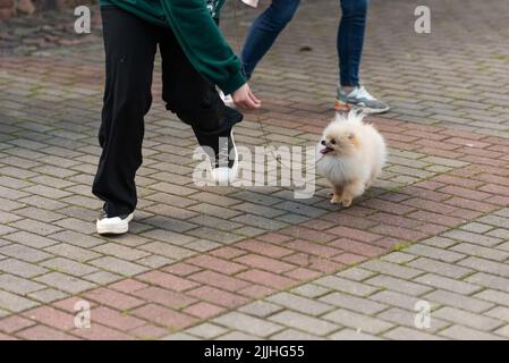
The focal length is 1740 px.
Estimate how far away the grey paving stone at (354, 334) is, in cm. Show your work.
Opposite edges: (327, 338), (381, 338)
Actual span ≈ 22.1 cm
Apparent span = 381 − 327 = 54 px
Depth = focal length × actual span / apparent span = 1740 × 22.1 / 54 = 712.1 cm
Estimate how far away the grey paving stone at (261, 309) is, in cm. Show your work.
Opposite edges: (238, 311), (284, 308)
Actual span ≈ 19.8 cm
Apparent span = √((284 − 238)² + (311 − 308)²) = 46 px
Depth = focal length × actual span / apparent span = 1740 × 19.8 / 46 = 749.0 cm
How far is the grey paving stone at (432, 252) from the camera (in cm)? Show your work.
Opposite edges: (409, 247), (461, 258)
Actual span ≈ 26.8 cm
Apparent span = √((461 − 409)² + (258 − 247)²) = 53 px
Depth = focal length × actual span / apparent span = 1740 × 26.8 / 53 = 879.8 cm
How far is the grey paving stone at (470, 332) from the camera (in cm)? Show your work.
Opposite edges: (440, 334), (508, 338)
Actual span ≈ 28.1 cm
Apparent span = √((508 − 440)² + (338 − 334)²) = 68 px
Depth = focal length × actual span / apparent span = 1740 × 28.1 / 68 = 719.0 cm
